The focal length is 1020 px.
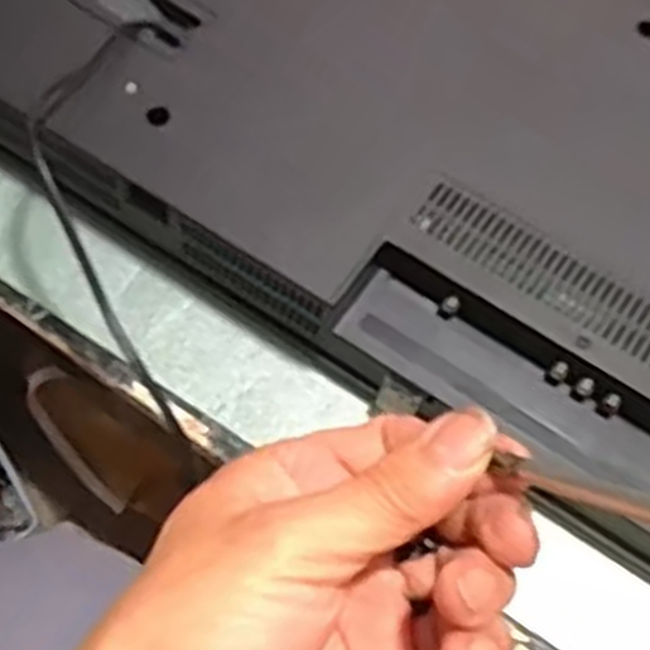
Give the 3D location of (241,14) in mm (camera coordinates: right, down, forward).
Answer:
(-46, -173, 569)

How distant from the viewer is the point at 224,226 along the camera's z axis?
19.34 inches

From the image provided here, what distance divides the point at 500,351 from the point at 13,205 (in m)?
0.28

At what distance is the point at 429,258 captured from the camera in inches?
19.54

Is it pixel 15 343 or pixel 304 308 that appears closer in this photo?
pixel 304 308

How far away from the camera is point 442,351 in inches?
19.62

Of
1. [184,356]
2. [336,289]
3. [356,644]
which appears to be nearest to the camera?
[356,644]

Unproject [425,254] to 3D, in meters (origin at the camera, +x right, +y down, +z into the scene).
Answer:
(0.049, -0.034, 0.497)

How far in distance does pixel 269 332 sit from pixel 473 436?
0.29m

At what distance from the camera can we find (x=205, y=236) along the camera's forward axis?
1.636 feet

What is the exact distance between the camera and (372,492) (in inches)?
10.13

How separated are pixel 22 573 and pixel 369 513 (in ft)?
0.51

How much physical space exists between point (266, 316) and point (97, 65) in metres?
0.16

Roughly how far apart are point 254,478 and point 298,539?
3.6cm

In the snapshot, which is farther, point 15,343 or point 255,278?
point 15,343

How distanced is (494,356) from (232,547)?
0.903 feet

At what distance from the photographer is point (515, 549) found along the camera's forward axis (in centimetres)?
25.3

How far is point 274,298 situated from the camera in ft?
1.64

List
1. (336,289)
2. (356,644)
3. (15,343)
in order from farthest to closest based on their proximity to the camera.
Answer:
(15,343)
(336,289)
(356,644)

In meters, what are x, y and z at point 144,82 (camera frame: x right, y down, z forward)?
(-0.093, -0.125, 0.526)

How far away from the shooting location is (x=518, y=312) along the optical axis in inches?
19.27

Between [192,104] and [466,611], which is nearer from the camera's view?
[466,611]

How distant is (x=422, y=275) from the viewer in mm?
497
